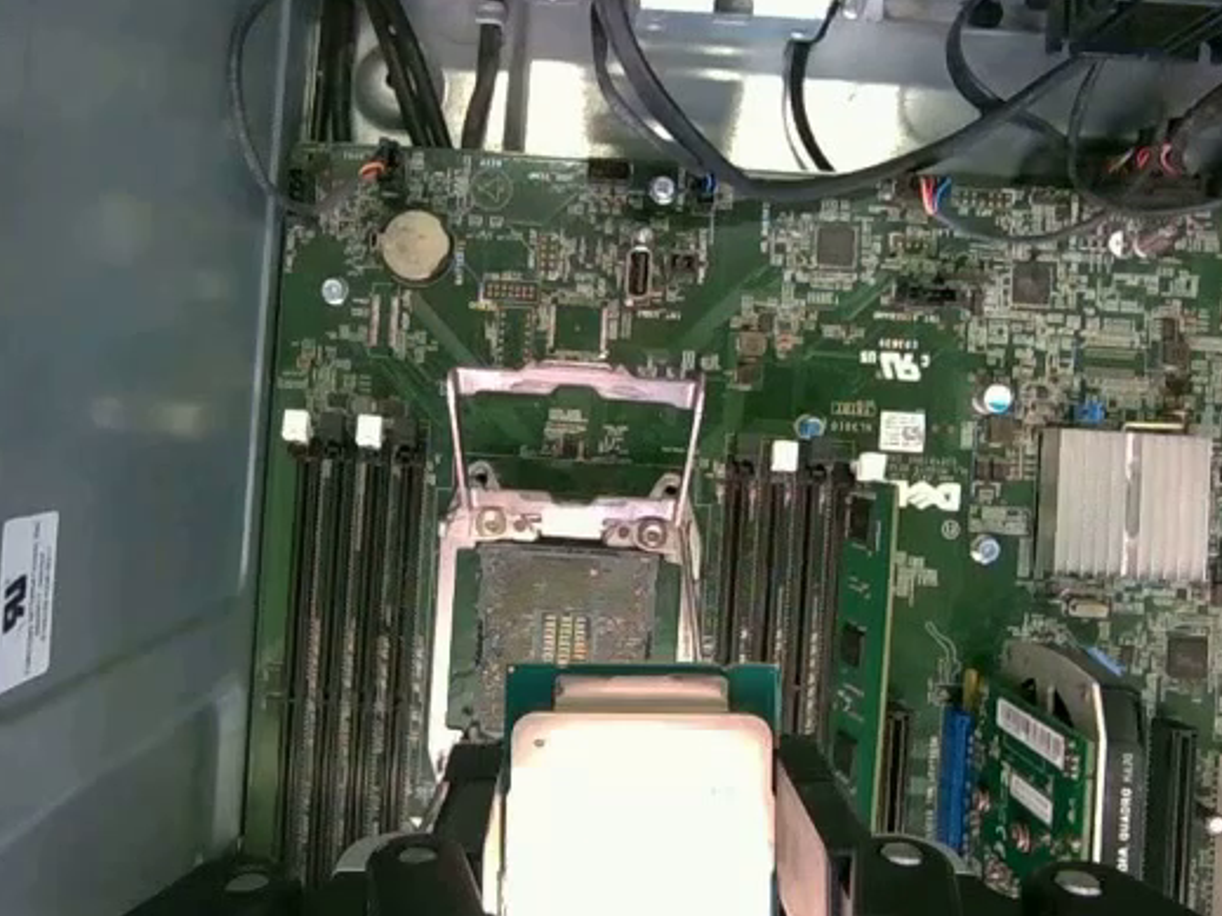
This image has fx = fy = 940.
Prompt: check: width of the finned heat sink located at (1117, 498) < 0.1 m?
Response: Yep.

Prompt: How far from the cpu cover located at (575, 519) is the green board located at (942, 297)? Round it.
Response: 0.12 m.

